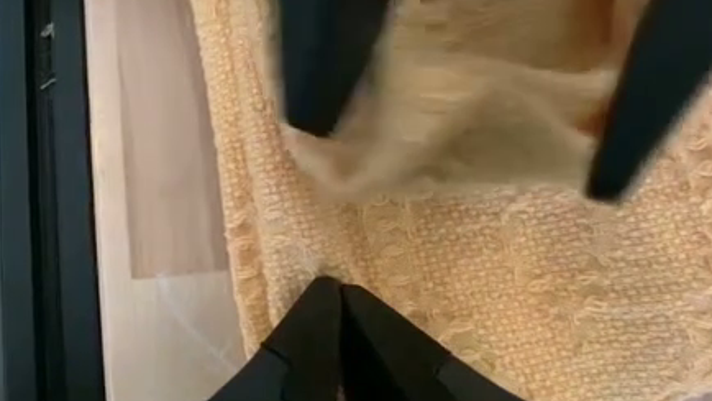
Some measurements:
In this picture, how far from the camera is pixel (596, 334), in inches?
4.7 in

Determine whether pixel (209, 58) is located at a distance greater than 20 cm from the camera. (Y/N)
N

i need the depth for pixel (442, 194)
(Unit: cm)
12.1 cm

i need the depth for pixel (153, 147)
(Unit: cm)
11.6 cm

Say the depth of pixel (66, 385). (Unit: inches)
4.0 in

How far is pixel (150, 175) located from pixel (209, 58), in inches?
1.2 in

